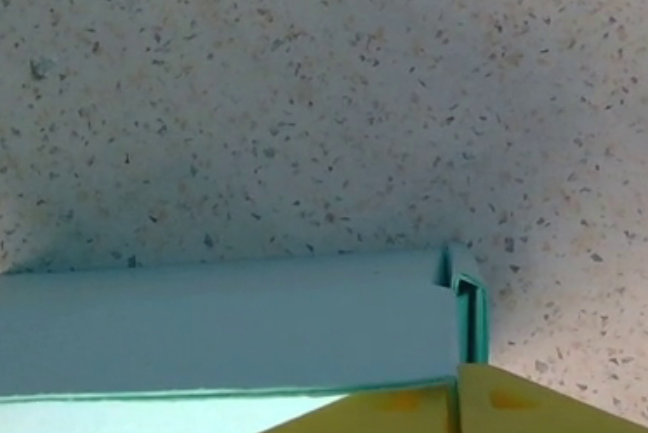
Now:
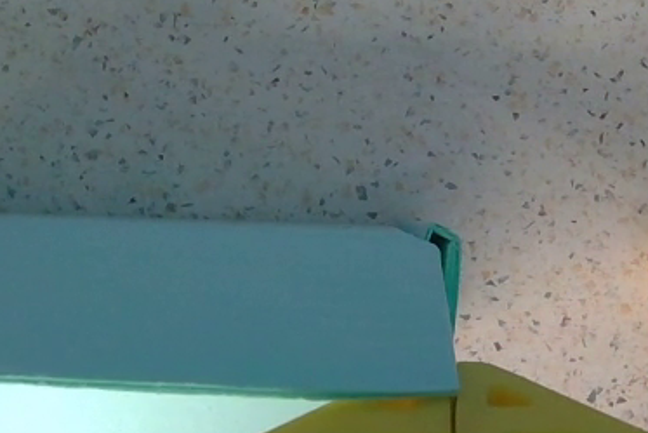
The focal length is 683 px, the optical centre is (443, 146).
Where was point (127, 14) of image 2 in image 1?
[327, 28]
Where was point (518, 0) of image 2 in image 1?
out of view
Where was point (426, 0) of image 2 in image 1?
[612, 70]
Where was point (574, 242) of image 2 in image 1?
out of view
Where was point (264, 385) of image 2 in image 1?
on the gripper
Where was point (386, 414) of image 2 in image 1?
on the gripper
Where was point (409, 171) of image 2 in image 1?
[559, 234]
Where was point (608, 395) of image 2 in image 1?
out of view
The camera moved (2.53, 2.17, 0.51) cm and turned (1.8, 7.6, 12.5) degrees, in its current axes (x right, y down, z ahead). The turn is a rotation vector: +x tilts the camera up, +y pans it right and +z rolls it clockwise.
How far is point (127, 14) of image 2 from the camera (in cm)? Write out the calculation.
Match in image 1: (327, 28)
Lens distortion: small
With the camera's turn undone = (327, 28) rotated by (-1.8, -7.6, -12.5) degrees = (211, 85)
Shift in x = 211 - 127 = 84 px
Pixels from centre = 211 - 443 = -232 px
Depth = (focal length × move right - pixels from centre × move ahead) / shift = (683 × 2.53 - (-232) × 0.51) / 84 = (1727.99 - (-118.32)) / 84 = 1846.31 / 84 = 22.0 cm
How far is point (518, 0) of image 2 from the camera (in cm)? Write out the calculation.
Match in image 1: out of view, so can't triangulate
Depth by eye ≈ 22.6 cm
